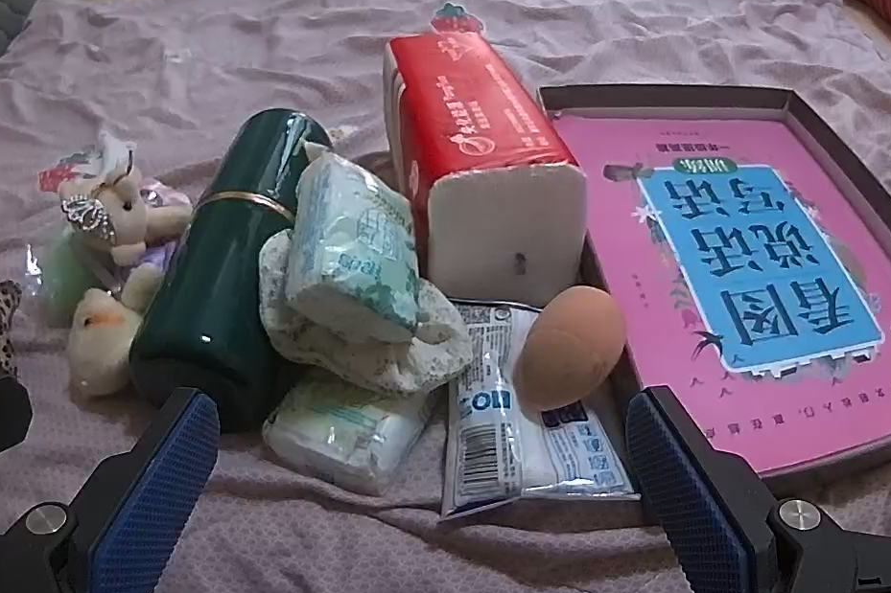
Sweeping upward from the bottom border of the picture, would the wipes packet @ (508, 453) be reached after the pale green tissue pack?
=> No.
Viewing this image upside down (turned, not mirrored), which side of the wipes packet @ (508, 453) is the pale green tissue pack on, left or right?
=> Right.
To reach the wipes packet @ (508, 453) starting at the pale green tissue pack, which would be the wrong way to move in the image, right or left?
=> Left.
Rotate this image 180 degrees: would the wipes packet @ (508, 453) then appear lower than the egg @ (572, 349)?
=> No.
